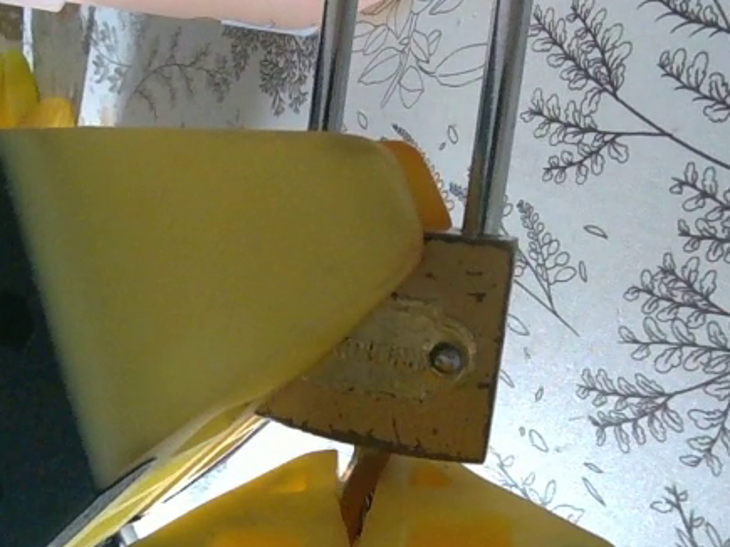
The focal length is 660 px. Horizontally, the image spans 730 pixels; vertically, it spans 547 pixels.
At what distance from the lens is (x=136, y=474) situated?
0.062 metres

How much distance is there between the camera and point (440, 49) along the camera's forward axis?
0.149 metres

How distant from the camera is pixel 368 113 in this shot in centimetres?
17.2

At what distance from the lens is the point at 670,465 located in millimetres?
114

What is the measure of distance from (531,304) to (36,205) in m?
0.100

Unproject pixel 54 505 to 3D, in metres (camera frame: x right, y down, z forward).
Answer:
(-0.029, 0.022, 0.062)

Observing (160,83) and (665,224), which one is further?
(160,83)

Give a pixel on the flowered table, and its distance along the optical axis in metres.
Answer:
[712,252], 0.105 metres

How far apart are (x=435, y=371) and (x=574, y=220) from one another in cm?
6.5

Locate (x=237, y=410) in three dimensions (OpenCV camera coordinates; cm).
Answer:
(-1.3, 1.4, 6.7)

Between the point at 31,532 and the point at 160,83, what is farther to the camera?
the point at 160,83

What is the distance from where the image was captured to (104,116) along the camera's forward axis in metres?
0.368

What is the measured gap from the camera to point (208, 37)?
0.812ft

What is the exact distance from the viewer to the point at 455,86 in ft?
0.478

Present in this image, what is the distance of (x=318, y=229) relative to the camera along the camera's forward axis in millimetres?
65

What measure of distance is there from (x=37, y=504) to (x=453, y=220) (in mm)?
106

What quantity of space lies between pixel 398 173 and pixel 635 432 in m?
0.076

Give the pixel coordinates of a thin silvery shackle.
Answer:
(509, 34)

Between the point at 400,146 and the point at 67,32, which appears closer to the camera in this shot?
the point at 400,146
